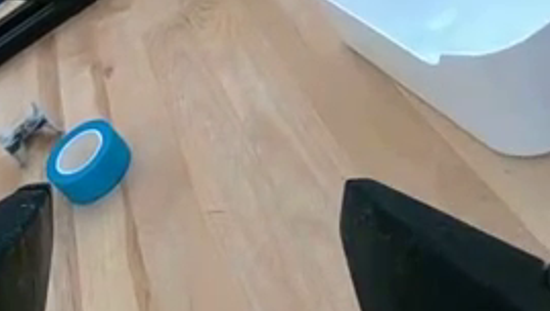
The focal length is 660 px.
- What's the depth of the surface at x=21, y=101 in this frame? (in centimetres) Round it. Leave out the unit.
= 63
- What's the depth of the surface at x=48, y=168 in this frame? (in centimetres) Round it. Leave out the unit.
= 48
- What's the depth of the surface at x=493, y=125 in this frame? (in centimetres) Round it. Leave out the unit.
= 34
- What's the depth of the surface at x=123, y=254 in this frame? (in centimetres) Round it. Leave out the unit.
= 43
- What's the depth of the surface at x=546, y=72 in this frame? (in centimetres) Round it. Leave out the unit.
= 31
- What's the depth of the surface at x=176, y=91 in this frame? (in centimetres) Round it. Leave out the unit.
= 52
